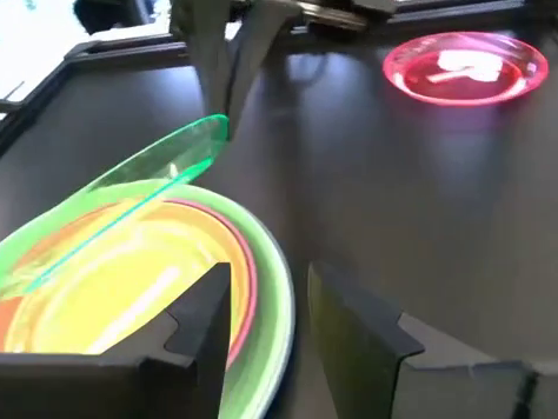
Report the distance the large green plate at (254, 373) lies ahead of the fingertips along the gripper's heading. approx. 7.2 cm
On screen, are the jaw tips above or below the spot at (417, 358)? above
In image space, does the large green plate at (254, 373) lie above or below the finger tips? below
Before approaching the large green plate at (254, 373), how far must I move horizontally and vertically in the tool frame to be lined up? 0.2 cm right, 10.3 cm down
